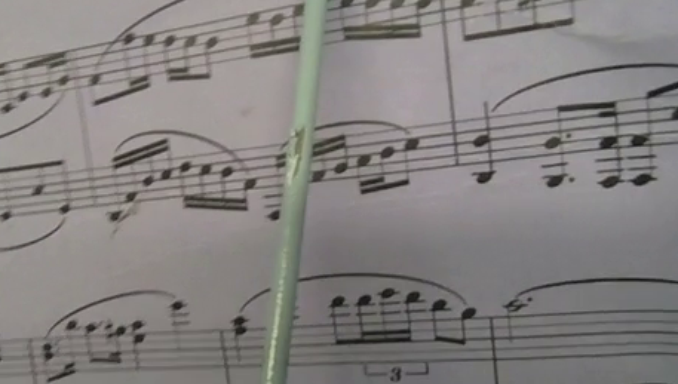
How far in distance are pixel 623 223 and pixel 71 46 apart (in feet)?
0.30

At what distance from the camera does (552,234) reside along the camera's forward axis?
0.322 ft

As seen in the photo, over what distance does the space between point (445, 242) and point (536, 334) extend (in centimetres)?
1.9

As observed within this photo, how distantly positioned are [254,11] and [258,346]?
0.180ft

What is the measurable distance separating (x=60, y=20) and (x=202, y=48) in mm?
27

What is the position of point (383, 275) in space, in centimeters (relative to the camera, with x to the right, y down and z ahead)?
(0.7, 1.3, 10.0)

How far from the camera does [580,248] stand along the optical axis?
0.321 ft

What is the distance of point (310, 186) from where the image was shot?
0.10 m

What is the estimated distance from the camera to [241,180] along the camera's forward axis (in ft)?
0.34

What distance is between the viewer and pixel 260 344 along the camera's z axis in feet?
0.34

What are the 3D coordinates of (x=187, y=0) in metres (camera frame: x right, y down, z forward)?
(-0.025, -0.032, 0.104)

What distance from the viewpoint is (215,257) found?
0.345 feet

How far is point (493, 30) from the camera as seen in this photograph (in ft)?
0.32

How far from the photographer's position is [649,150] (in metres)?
0.10

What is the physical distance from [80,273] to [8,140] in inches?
1.07

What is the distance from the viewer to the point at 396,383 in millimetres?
101

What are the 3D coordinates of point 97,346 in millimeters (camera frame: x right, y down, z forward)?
(-44, 28, 110)
